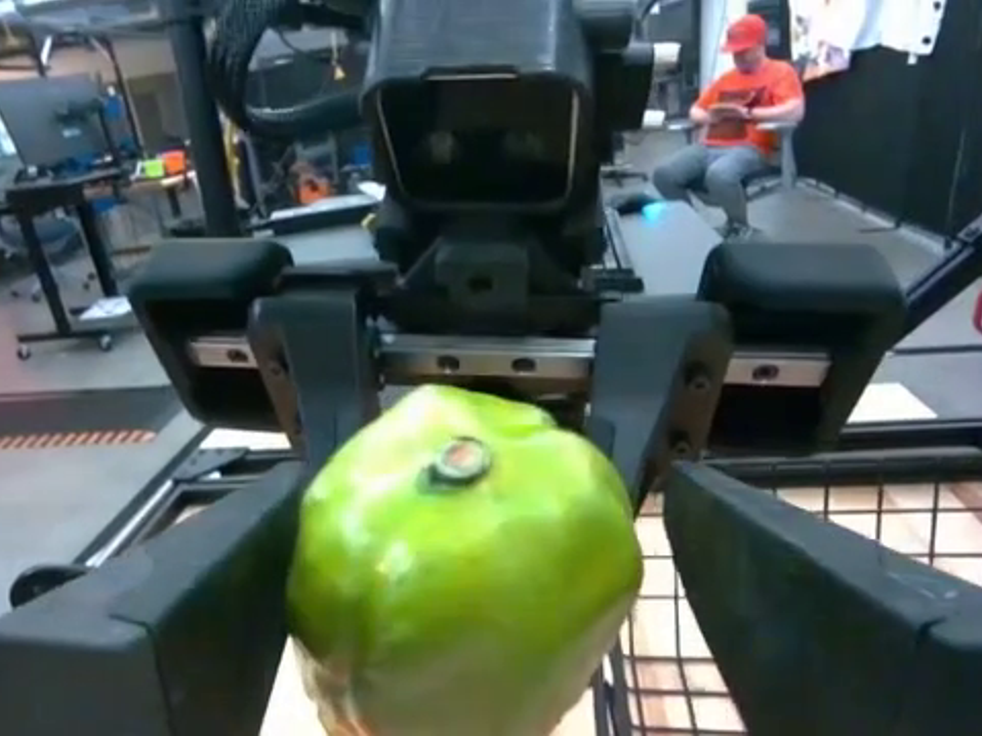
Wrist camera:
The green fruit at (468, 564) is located 1.6 inches from the end effector's fingertips.
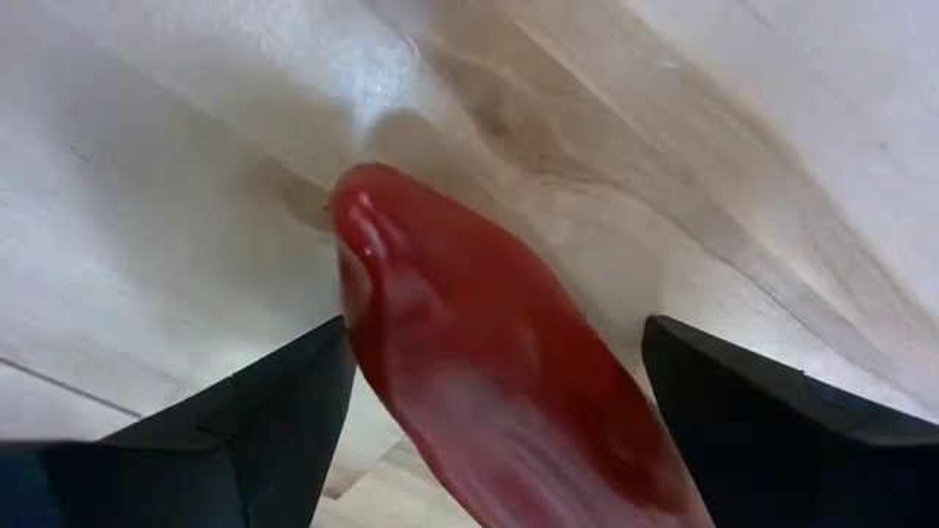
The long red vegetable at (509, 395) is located 0.6 inches from the end effector's fingertips.
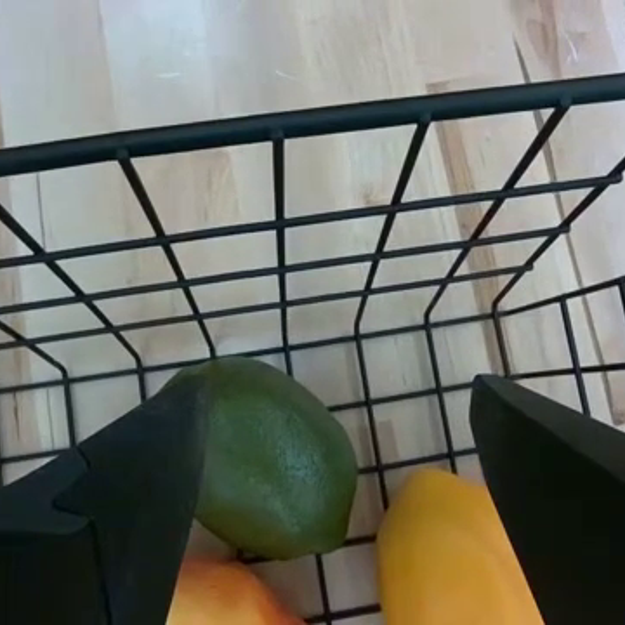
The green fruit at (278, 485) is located 2.7 inches from the end effector's fingertips.
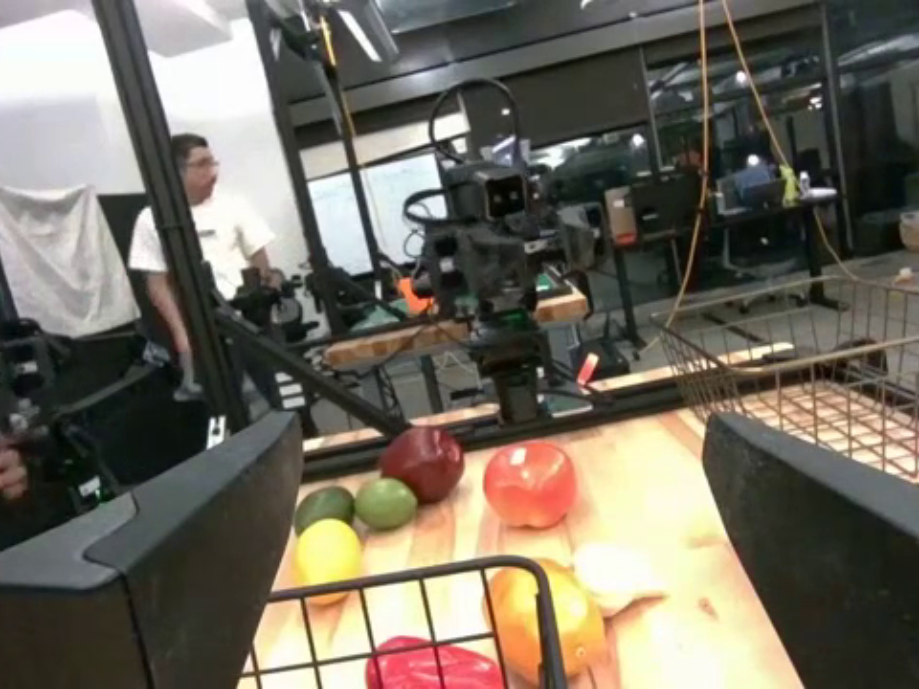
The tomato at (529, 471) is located 17.0 inches from the end effector's fingertips.
